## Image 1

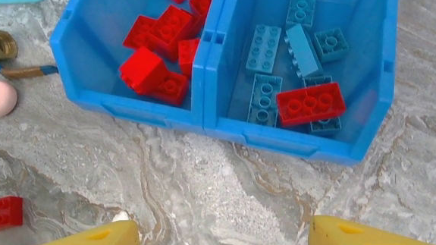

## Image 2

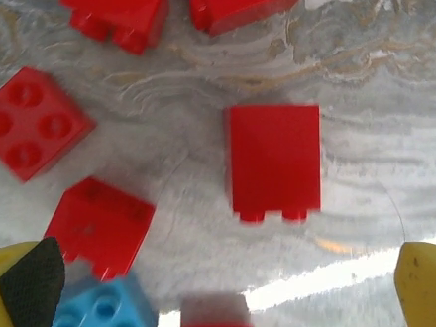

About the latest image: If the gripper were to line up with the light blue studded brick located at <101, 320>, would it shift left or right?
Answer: left
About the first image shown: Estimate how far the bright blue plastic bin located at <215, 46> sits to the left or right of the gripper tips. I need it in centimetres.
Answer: left by 0.5 centimetres
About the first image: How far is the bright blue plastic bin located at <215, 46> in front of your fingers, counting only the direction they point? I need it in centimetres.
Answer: 19.0 centimetres
